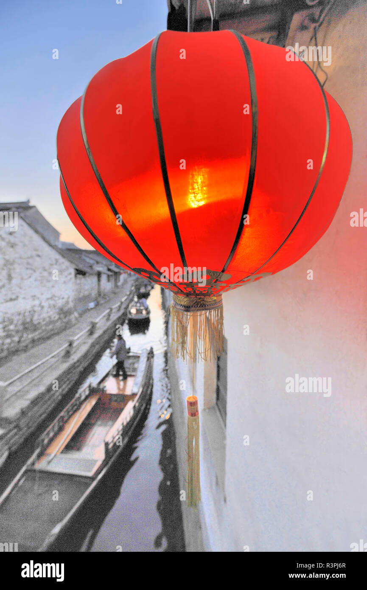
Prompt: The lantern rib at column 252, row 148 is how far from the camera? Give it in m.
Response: 0.573

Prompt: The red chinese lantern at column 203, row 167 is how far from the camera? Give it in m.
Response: 0.573

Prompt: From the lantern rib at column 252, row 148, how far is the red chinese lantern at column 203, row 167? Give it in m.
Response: 0.090

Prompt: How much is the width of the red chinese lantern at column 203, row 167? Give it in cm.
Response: 50.5

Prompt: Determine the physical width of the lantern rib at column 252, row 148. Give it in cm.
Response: 0.9

